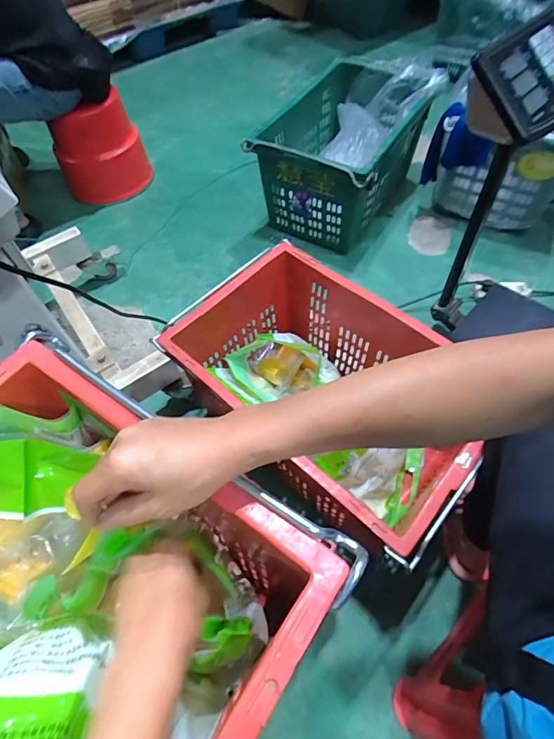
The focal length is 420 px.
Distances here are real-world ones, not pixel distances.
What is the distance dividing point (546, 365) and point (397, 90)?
52.76 inches

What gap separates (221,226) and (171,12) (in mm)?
1379

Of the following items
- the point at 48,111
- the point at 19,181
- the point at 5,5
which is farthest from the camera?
the point at 19,181

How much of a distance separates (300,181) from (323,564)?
1.117 meters

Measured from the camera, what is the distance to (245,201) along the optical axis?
139.0 cm

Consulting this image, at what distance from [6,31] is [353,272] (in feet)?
3.580

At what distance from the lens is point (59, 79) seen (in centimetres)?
115.1

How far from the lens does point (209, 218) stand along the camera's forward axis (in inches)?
54.36

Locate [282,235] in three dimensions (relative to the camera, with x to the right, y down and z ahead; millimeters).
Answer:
(17, -439, 1370)

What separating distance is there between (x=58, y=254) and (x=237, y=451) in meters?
1.094

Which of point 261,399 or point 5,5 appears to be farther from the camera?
point 5,5

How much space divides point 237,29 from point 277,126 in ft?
4.890

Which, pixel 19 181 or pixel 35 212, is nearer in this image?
pixel 35 212

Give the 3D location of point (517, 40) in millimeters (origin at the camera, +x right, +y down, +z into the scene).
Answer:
(355, -487, 616)

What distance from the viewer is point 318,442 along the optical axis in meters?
0.285

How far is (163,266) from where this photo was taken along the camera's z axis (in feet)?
4.353

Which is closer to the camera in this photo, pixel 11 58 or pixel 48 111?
pixel 11 58

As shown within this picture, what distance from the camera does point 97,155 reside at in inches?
53.98

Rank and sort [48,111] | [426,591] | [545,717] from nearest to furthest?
[545,717]
[426,591]
[48,111]

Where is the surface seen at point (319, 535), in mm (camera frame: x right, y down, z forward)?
(30, 119, 299)

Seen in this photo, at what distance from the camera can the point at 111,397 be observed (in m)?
0.371

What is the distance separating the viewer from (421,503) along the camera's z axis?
30.20 inches

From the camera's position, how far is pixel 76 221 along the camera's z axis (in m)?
1.431
